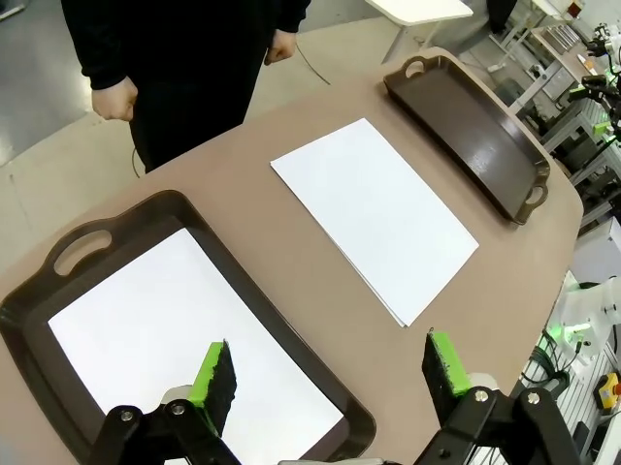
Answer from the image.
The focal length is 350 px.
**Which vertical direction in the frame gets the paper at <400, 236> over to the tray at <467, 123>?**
Up.

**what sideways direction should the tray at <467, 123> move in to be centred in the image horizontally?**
Left.

